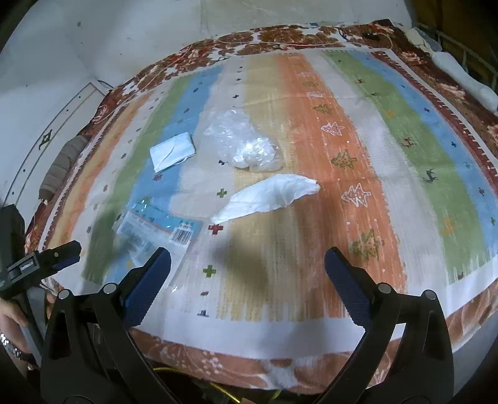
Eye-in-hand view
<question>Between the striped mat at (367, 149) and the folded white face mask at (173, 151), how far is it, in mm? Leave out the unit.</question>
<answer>349</answer>
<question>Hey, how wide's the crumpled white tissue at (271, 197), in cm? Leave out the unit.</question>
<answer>4.1</answer>
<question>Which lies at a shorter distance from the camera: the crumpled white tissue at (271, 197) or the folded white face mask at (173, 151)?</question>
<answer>crumpled white tissue</answer>
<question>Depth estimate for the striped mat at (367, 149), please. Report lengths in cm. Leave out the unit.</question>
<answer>25.3</answer>
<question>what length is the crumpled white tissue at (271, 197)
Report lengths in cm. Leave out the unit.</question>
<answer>12.5</answer>
